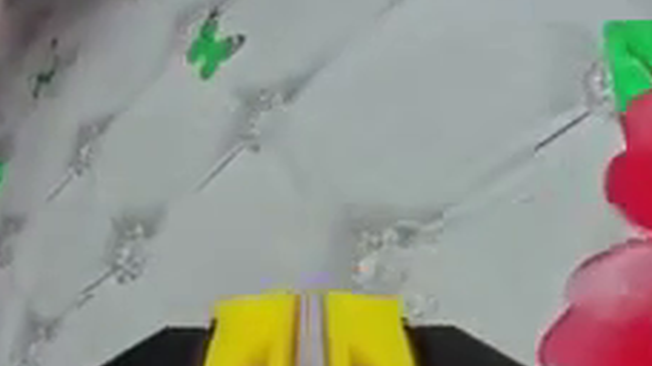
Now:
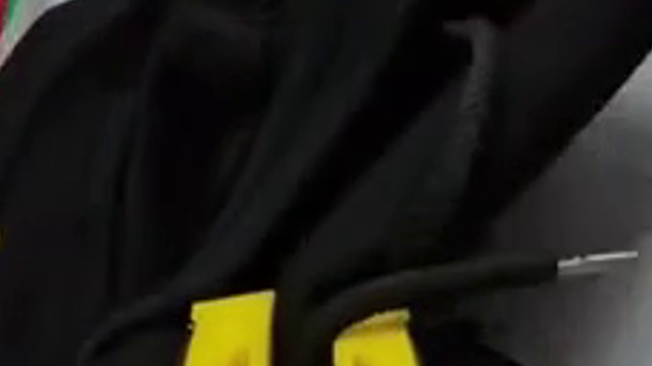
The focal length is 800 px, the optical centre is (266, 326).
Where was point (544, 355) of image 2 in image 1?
out of view
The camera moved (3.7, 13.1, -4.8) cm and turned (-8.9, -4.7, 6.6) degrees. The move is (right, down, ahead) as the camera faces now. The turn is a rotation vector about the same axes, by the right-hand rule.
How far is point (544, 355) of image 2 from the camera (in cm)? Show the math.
Same point in image 1: out of view, so can't triangulate
Depth by eye ≈ 25.8 cm
